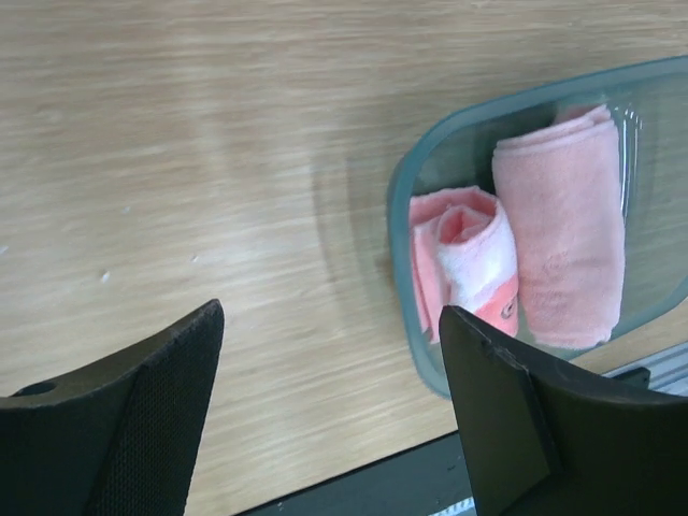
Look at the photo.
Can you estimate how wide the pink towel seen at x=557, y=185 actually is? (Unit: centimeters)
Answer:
approximately 8.6 cm
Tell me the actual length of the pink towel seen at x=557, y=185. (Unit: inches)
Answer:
approximately 7.4 in
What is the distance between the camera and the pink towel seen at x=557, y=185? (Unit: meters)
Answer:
approximately 0.324 m
